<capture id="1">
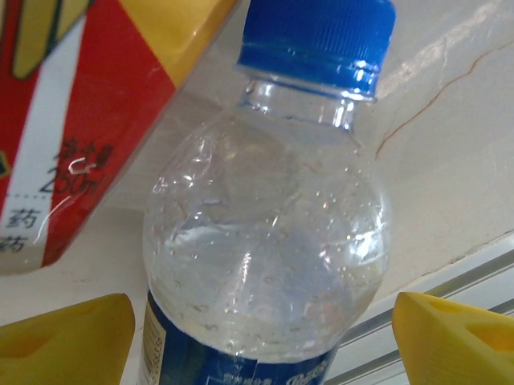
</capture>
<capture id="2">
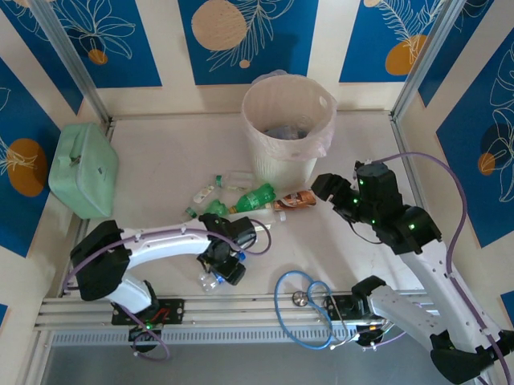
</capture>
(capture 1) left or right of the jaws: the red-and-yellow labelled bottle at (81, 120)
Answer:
Left.
